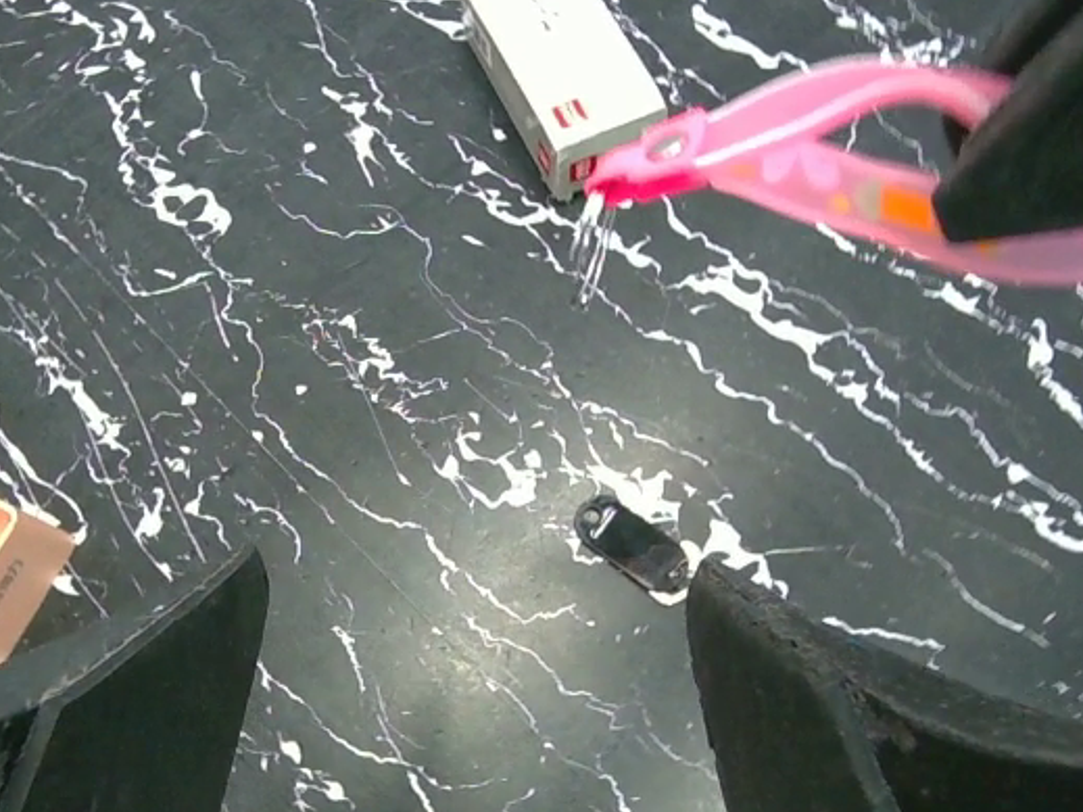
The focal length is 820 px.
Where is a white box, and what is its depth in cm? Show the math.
Position in the image: (576, 92)
Endpoints: (499, 93), (617, 27)
Apparent size = sqrt((617 - 499)^2 + (93 - 27)^2) = 135 px
Physical size: about 5.9 cm
Distance = focal length * physical size / apparent size = 820 * 5.9 / 135 = 35.8 cm
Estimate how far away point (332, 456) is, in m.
0.340
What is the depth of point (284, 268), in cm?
36.9
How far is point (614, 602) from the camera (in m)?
0.316
